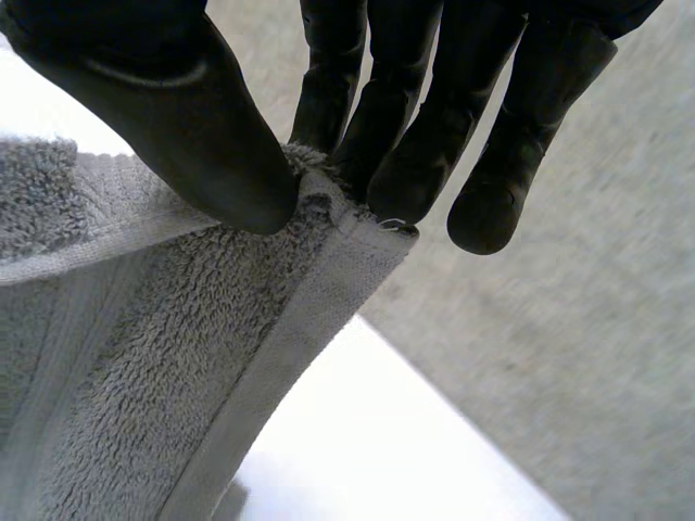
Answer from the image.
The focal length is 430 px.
(1) I'm trying to figure out how much farther back the spot at pixel [302, 52] is than the spot at pixel [288, 407]. Any idea?
Solution: 27.2 centimeters
(2) Do you think the spot at pixel [632, 152] or the spot at pixel [465, 329] is closer to the camera?
Solution: The spot at pixel [632, 152]
(3) What's the camera's distance to the spot at pixel [675, 308]?
Solution: 50.9 centimeters
